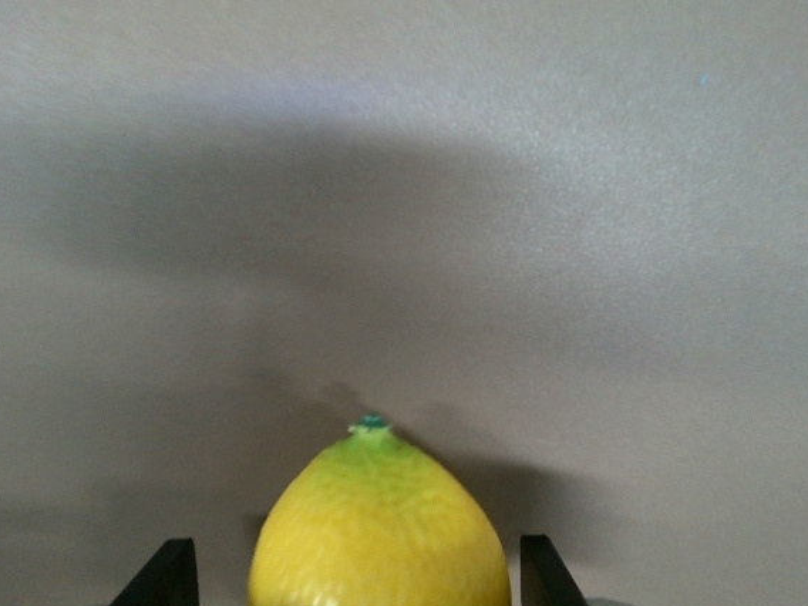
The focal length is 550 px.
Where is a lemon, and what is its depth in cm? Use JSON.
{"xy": [379, 583], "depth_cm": 11.0}
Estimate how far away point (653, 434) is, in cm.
14.2
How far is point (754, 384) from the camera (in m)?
0.137
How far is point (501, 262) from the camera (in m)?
0.131
